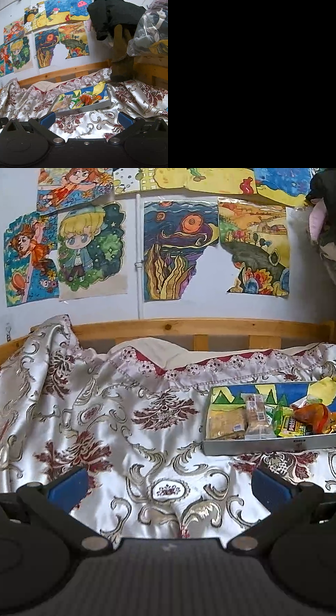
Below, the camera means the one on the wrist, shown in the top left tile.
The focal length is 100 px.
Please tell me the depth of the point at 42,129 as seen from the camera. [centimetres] about 6.7 cm
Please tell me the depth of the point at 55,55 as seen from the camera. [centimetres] about 89.9 cm
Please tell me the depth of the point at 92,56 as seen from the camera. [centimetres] about 94.4 cm
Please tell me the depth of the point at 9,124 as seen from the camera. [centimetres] about 6.4 cm
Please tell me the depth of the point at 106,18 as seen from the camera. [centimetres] about 50.0 cm
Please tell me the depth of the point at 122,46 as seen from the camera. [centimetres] about 48.2 cm
